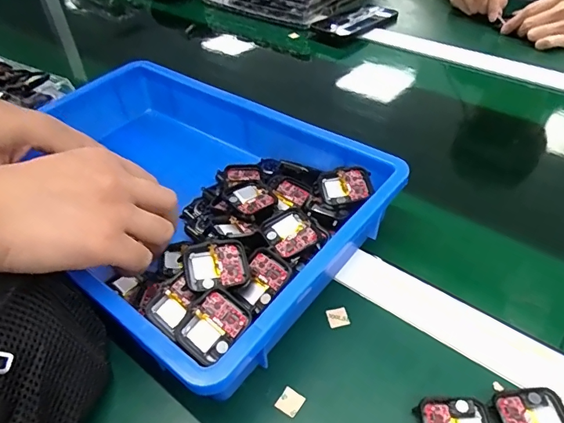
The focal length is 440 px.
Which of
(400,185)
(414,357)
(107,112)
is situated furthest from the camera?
(107,112)

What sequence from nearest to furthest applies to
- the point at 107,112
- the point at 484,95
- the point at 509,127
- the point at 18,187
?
1. the point at 18,187
2. the point at 107,112
3. the point at 509,127
4. the point at 484,95

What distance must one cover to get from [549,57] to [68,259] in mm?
731

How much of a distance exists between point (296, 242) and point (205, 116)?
23.6 centimetres

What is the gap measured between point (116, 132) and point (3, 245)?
1.051 feet

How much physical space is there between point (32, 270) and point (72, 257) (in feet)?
0.071

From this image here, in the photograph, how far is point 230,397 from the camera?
0.301 meters

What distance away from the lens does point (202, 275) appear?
300mm

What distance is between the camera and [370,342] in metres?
0.331

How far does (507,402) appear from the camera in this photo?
0.284 meters

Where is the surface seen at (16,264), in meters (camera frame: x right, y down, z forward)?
(-0.148, 0.030, 0.248)

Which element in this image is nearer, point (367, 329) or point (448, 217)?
point (367, 329)

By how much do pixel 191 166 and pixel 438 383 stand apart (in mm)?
438

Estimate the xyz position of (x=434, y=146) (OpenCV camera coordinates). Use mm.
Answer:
(428, -182, 1225)

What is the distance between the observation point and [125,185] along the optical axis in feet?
0.970

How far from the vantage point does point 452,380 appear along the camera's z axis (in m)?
0.300

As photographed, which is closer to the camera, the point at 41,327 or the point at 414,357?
the point at 41,327

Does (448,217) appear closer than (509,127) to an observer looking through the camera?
Yes

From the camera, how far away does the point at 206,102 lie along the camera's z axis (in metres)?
0.487

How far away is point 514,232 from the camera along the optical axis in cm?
101.3

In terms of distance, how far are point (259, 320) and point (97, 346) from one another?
129 millimetres

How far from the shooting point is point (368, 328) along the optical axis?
33.9 centimetres

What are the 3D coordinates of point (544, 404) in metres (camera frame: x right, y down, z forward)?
(0.170, 0.124, 0.280)
